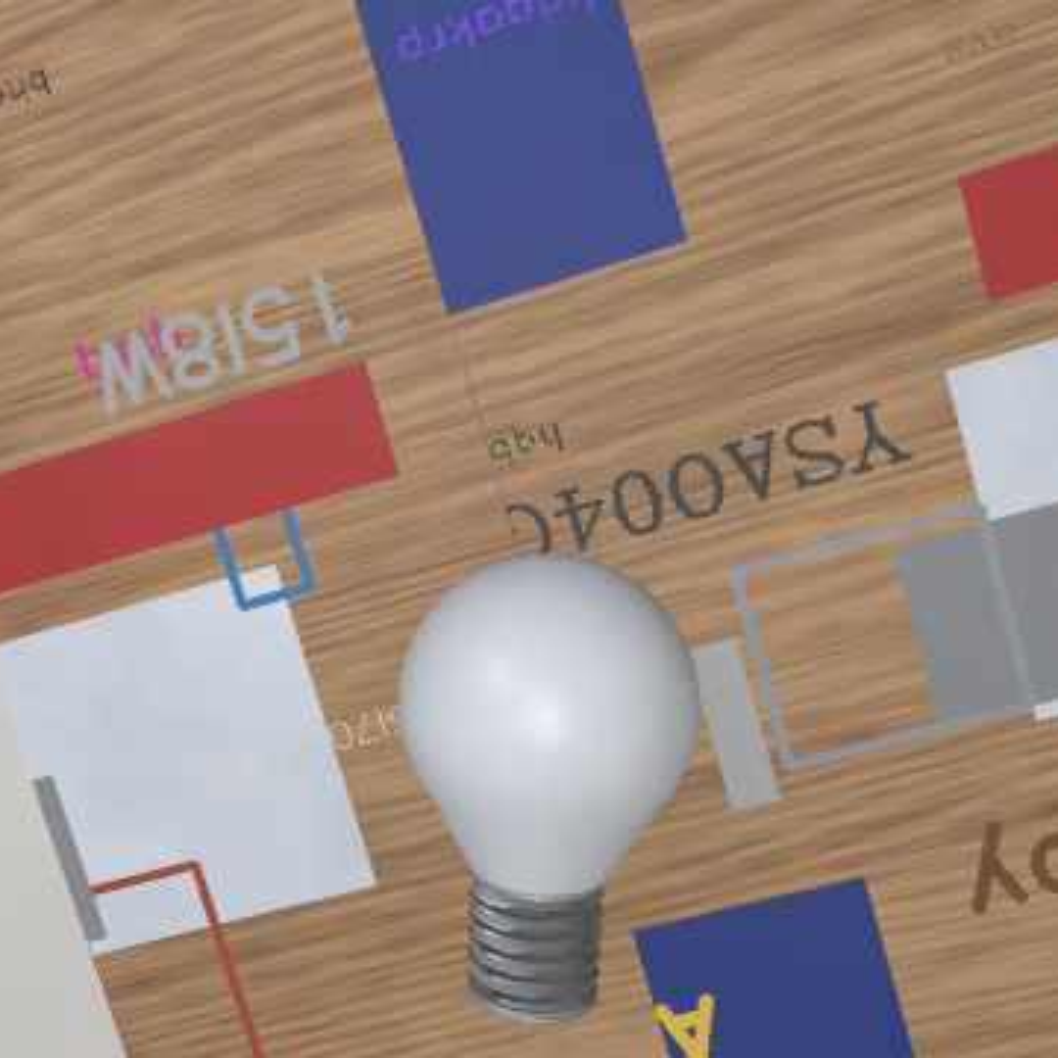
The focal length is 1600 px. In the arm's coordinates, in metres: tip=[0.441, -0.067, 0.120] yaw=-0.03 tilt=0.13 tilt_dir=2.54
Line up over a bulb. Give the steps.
Bulb: at (545, 759)
Going straight down, the gripper lands at: (500, 536)
Offset right in the picture ≈ 0.009 m
Offset up in the picture ≈ -0.029 m
Picture right, in the arm's axes = (cos(yaw), sin(yaw)) = (cos(-0.03), sin(-0.03)) = (1.000, -0.030)
Picture up, in the arm's axes = (-sin(yaw), cos(yaw)) = (0.030, 1.000)
Move = offset right × picture right + offset up × picture up = 0.009 × (1.000, -0.030) + (-0.029) × (0.030, 1.000) = (0.008, -0.029) m
New position = tip + move = (0.441, -0.067) + (0.008, -0.029) = (0.449, -0.096) m
Distance to move = √(0.008² + (-0.029)²) = 0.030 m
Already lined up (within 0.02 m)? 0.030 ≥ 0.02, so no
